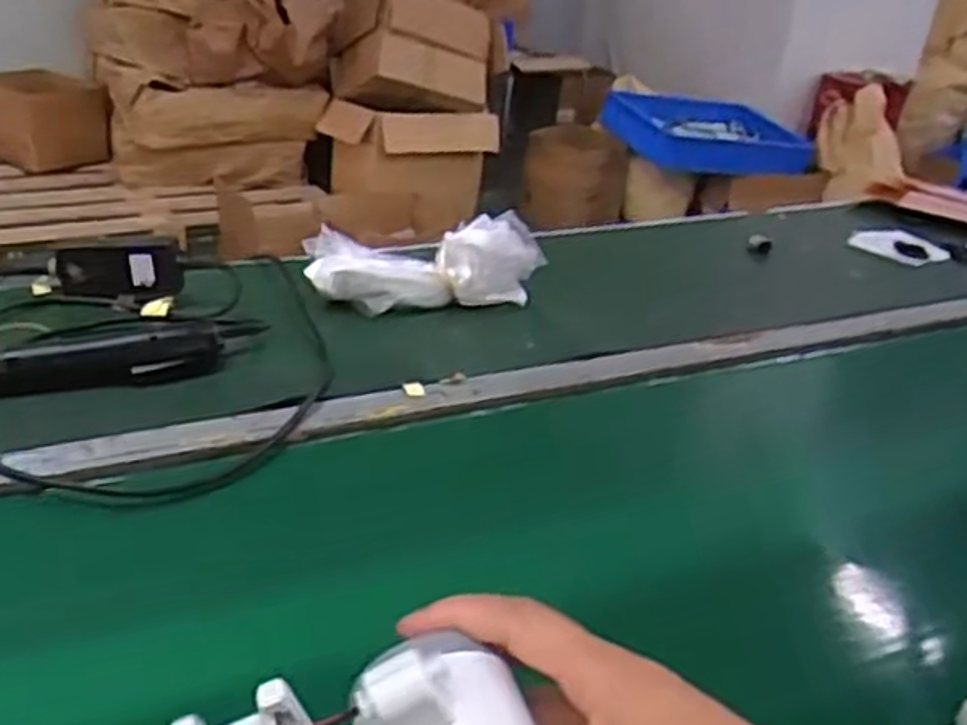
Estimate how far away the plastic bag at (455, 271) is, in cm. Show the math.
Opposite edges: (303, 275), (545, 256)
True span ≈ 24.1 cm
Span in pixels = √((545 - 303)² + (275 - 256)²) = 243 px
Focal length ≈ 1030 px
Depth = focal length × true span / span in pixels = 1030 × 24.1 / 243 = 102.2 cm
